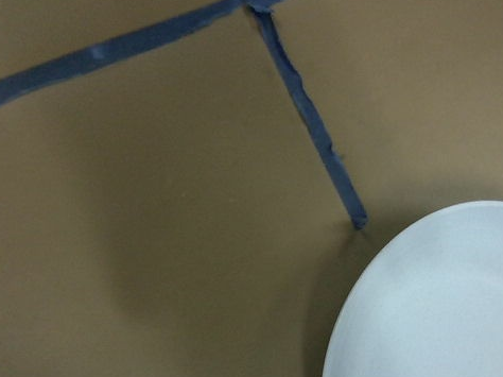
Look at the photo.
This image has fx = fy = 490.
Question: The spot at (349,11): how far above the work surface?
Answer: About 0 mm.

